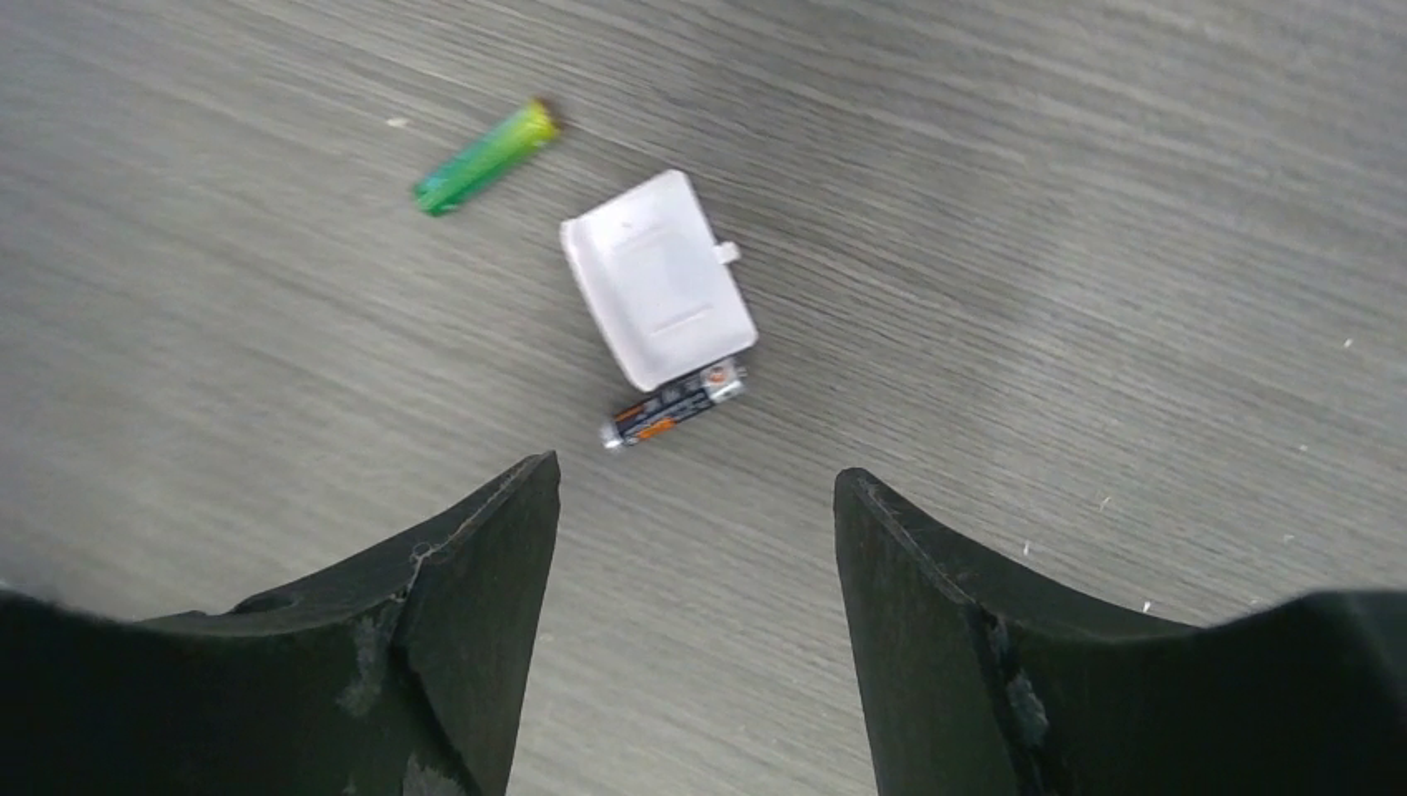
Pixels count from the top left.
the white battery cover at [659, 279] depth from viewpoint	18.9 centimeters
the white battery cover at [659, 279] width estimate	4.1 centimeters
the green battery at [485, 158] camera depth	18.3 centimeters
